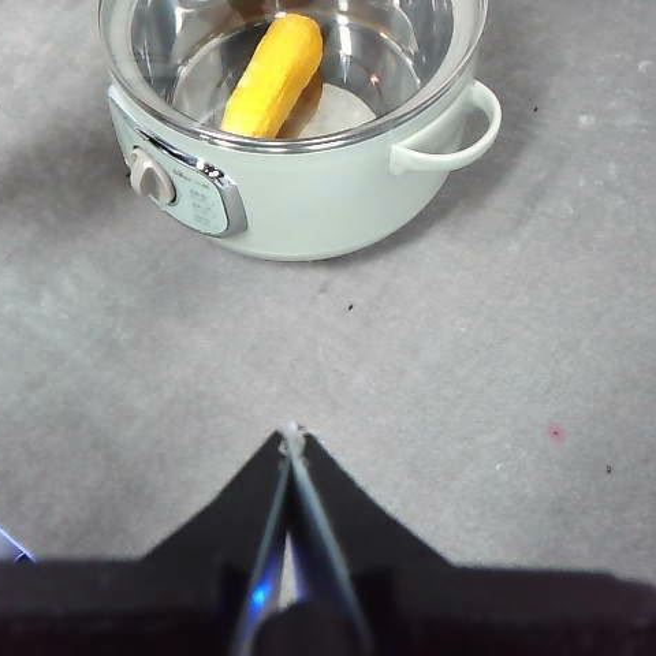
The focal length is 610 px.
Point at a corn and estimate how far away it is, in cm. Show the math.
Location: (272, 70)
Endpoints: (248, 64), (302, 93)
Apparent size = sqrt((302 - 248)^2 + (93 - 64)^2) = 61 px
Real size: about 4.2 cm
Distance = focal length * real size / apparent size = 610 * 4.2 / 61 = 42.0 cm
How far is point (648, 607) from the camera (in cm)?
5.5
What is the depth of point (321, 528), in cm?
8.9
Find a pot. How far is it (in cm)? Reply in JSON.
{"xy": [301, 193], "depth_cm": 36.9}
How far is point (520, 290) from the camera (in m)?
0.445
